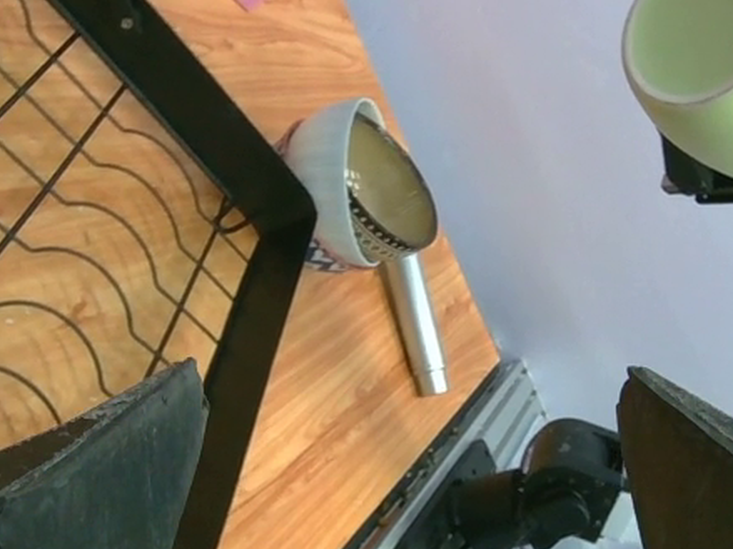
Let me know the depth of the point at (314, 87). 68.0 cm
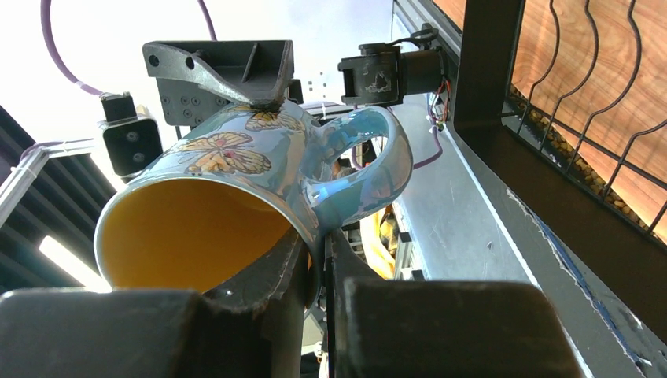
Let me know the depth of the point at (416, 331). 3.1 cm
